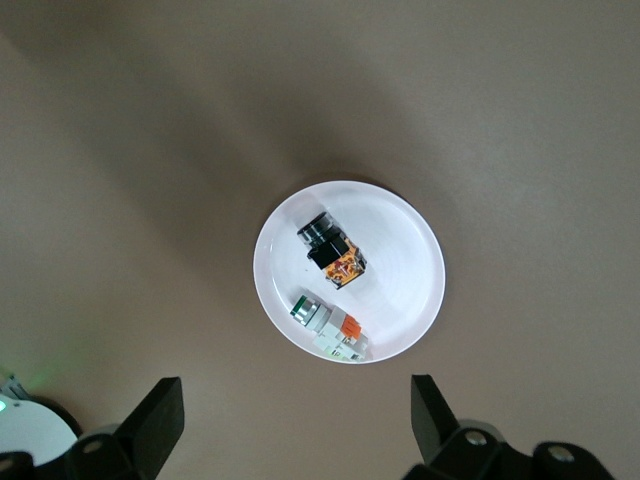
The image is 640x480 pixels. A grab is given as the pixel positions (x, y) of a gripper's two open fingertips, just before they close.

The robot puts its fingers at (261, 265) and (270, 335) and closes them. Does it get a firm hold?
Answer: No

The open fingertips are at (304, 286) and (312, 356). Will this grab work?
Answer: Yes

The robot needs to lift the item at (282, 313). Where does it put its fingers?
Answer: [[315, 282], [388, 267]]

